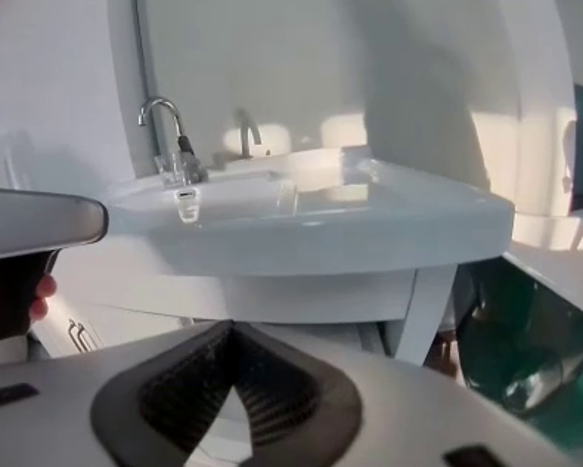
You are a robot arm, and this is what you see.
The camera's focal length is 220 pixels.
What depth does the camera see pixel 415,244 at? 172 mm
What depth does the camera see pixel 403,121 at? 681 mm
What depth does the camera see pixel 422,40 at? 571 mm
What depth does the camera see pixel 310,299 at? 245 mm
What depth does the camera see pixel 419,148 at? 712 mm
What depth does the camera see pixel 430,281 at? 224 mm
